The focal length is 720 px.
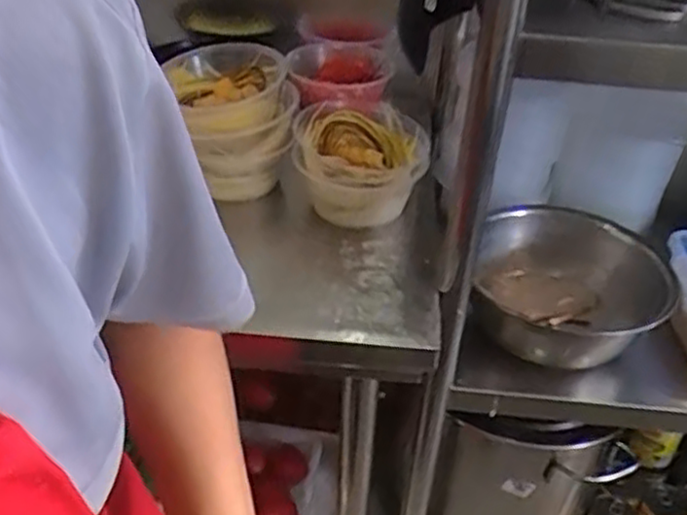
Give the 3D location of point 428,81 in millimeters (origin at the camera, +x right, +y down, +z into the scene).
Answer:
(137, -284, 1165)

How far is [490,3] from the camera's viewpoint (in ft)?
2.10

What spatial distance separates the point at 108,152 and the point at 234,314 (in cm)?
16.4

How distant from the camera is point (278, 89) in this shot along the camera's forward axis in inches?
35.59

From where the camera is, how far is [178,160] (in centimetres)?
29.1

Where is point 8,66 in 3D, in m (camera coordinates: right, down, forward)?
(-0.095, -0.054, 0.205)

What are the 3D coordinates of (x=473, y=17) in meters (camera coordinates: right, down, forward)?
(0.173, -0.320, 0.965)

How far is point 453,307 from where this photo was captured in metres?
0.80

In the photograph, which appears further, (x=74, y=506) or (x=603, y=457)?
(x=603, y=457)

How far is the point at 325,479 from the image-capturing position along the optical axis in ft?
4.23

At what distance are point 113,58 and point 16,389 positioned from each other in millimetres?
113

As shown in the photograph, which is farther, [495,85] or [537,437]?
[537,437]

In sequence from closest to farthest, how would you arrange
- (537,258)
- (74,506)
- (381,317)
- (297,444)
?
1. (74,506)
2. (381,317)
3. (537,258)
4. (297,444)

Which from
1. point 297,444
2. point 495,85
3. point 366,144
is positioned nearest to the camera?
point 495,85

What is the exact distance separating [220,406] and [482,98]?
415 mm

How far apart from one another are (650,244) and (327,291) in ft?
1.63

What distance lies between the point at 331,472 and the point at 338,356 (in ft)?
1.95

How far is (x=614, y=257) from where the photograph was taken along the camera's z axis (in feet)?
3.41

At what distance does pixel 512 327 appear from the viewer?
894mm

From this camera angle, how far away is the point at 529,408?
943mm

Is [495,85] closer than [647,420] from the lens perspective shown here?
Yes

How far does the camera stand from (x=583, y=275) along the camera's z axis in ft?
3.38

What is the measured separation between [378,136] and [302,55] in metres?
0.29
